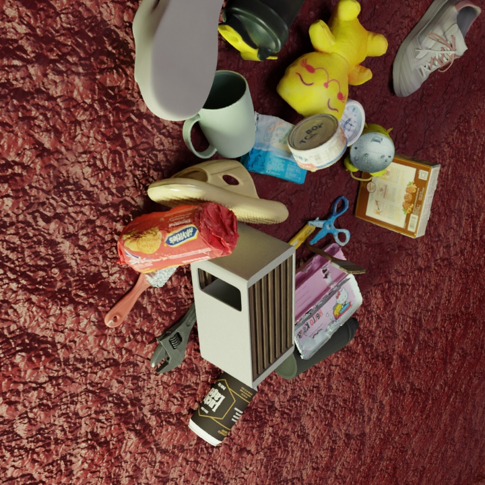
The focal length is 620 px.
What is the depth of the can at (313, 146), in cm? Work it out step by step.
Edge pixels: (291, 154), (343, 131)
Actual size across the view ~ 8.6 cm
Size in the image = sqrt((343 - 291)**2 + (154 - 131)**2) = 57 px
Distance = focal length * actual size / size in the image = 620 * 8.6 / 57 = 93.5 cm
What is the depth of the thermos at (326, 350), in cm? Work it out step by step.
Edge pixels: (276, 374), (358, 323)
Actual size across the view ~ 19.4 cm
Size in the image = sqrt((358 - 276)**2 + (374 - 323)**2) = 97 px
Distance = focal length * actual size / size in the image = 620 * 19.4 / 97 = 124.0 cm
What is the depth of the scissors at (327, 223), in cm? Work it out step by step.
Edge pixels: (341, 195), (342, 246)
Actual size across the view ~ 9.6 cm
Size in the image = sqrt((342 - 341)**2 + (246 - 195)**2) = 51 px
Distance = focal length * actual size / size in the image = 620 * 9.6 / 51 = 116.7 cm
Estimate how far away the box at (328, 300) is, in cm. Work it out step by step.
Edge pixels: (314, 256), (313, 354)
Actual size across the view ~ 18.9 cm
Size in the image = sqrt((314 - 313)**2 + (354 - 256)**2) = 98 px
Distance = focal length * actual size / size in the image = 620 * 18.9 / 98 = 119.6 cm
